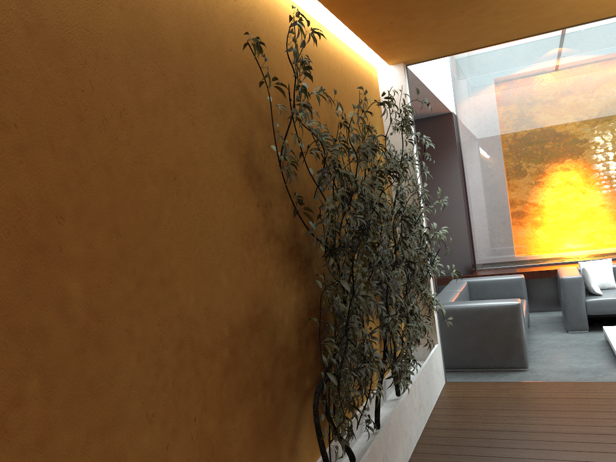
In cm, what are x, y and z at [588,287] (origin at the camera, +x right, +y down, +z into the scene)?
(329, 67, 626)

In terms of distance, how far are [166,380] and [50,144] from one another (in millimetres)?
846

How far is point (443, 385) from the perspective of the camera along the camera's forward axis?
4.92 meters

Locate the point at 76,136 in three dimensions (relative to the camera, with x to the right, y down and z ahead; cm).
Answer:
(-68, -28, 156)

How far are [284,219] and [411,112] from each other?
2272 mm

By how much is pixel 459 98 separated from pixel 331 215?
6444 mm

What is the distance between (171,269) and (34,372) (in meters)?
0.62

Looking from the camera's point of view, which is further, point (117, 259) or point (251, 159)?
point (251, 159)

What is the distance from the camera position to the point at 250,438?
2.24 meters

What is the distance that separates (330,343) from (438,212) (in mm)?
5890

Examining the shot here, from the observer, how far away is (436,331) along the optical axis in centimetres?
490

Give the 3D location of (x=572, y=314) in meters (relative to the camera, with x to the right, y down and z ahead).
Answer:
(3.06, 0.96, 6.17)

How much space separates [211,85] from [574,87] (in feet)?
22.7

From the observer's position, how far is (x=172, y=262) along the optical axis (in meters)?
1.90

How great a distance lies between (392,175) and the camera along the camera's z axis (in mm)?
3391

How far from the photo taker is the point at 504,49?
791 cm

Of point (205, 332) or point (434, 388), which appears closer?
point (205, 332)

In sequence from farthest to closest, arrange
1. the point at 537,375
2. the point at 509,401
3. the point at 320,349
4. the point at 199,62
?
the point at 537,375, the point at 509,401, the point at 320,349, the point at 199,62

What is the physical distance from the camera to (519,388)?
4.59 metres

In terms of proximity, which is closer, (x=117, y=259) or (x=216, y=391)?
(x=117, y=259)

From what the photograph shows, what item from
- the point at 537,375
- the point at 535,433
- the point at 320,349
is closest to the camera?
the point at 320,349

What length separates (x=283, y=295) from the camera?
268 cm

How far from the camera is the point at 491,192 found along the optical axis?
26.6ft
